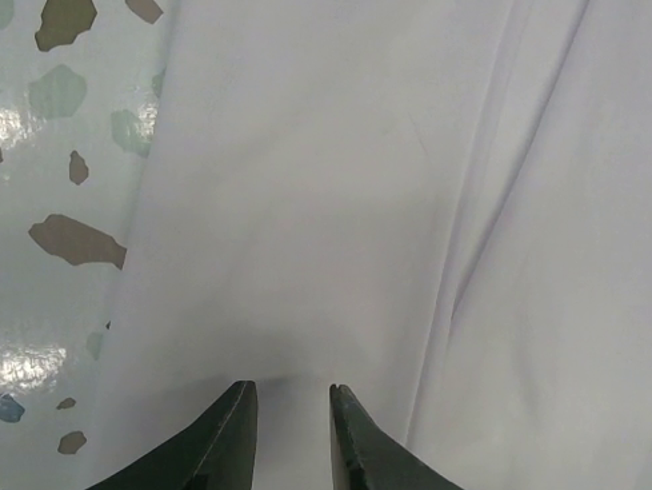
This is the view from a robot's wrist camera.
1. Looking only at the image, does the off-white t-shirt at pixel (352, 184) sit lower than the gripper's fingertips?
No.
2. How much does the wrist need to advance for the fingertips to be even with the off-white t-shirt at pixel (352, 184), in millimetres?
60 millimetres.
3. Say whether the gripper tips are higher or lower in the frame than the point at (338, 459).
The gripper tips are higher in the frame.
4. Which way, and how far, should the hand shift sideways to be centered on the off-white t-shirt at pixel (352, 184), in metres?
0.019 metres right or so.
